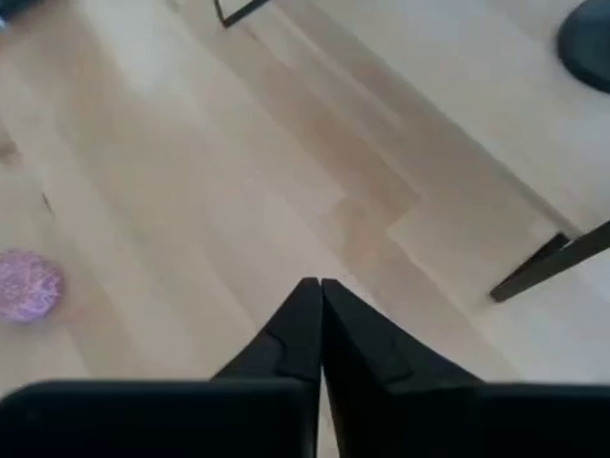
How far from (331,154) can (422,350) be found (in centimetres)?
34.8

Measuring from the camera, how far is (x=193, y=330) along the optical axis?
0.36m

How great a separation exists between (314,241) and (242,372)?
318 mm

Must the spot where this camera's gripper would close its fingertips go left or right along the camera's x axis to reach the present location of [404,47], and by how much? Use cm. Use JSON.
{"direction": "right", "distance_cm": 5.8}

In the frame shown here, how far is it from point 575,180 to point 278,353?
0.22 meters

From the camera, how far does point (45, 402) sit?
0.03m

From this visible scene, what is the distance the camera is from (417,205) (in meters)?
0.38

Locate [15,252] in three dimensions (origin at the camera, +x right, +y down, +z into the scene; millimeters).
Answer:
(-257, 21, 353)

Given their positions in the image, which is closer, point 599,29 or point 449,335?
point 599,29

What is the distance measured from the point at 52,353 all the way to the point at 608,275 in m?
0.48

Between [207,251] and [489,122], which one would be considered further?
[207,251]

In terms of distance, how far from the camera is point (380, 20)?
27.1cm

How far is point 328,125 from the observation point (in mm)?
417

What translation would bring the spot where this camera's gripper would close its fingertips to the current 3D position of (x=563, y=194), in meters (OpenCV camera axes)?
(0.131, -0.036, 0.113)

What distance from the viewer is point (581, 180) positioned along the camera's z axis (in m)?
0.22

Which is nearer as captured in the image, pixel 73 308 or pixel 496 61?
pixel 496 61

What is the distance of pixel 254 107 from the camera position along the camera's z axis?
0.43 meters

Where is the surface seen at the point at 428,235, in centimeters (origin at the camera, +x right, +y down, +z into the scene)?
(10.9, 0.6, 37.2)

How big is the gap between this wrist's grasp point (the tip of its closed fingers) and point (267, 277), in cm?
26.4

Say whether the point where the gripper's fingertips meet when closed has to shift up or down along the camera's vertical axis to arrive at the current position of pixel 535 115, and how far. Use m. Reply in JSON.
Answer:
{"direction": "up", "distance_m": 0.082}

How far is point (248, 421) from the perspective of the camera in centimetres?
3.4

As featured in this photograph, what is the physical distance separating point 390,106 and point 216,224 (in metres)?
0.21

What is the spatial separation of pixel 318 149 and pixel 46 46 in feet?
1.20

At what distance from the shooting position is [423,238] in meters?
0.37

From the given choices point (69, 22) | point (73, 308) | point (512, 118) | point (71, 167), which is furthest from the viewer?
point (69, 22)

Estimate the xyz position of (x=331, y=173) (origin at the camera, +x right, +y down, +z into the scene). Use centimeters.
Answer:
(2.4, -5.3, 39.9)

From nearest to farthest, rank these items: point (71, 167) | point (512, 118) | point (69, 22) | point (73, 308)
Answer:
point (512, 118) → point (73, 308) → point (71, 167) → point (69, 22)
